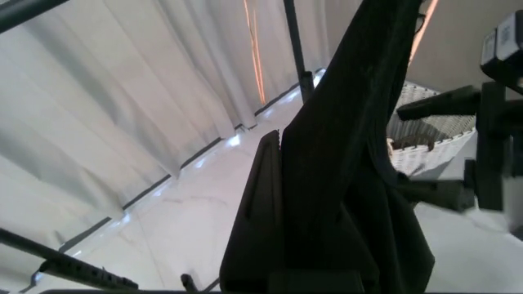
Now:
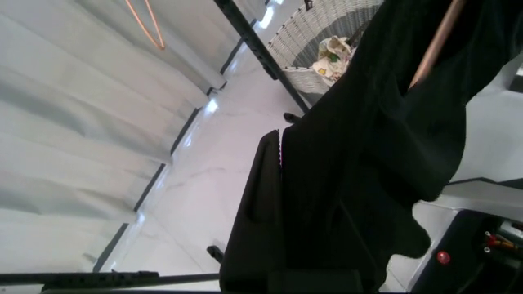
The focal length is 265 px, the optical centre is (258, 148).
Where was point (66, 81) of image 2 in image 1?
[124, 73]
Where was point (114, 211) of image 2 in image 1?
[106, 202]
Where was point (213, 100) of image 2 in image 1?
[238, 136]
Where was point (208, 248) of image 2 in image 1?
[182, 276]
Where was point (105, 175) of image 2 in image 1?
[113, 165]
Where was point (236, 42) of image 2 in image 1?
[278, 94]
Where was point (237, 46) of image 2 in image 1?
[278, 97]
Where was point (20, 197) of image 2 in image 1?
[32, 157]
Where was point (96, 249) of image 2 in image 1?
[69, 232]
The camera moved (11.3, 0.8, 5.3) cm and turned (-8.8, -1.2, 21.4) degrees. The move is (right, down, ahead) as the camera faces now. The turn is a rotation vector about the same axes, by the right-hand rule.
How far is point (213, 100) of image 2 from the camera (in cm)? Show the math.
In image 1: (238, 136)
Lens distortion: small
Corrected for the turn = (238, 136) rotated by (8.8, 1.2, -21.4) degrees = (233, 103)
Disparity in x = 233 - 213 = 20 px
Pixels from centre = 233 - 258 = -25 px
Depth = (focal length * move right - pixels from centre * move ahead) / disparity = (265 * 11.3 - (-25) * 5.3) / 20 = (2994.5 - (-132.5)) / 20 = 3127 / 20 = 156.3 cm
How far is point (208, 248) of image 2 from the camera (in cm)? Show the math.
In image 1: (182, 276)
Lens distortion: small
Corrected for the turn = (182, 276) rotated by (8.8, 1.2, -21.4) degrees = (234, 246)
Disparity in x = 234 - 208 = 26 px
Pixels from centre = 234 - 258 = -24 px
Depth = (focal length * move right - pixels from centre * move ahead) / disparity = (265 * 11.3 - (-24) * 5.3) / 26 = (2994.5 - (-127.2)) / 26 = 3121.7 / 26 = 120.1 cm
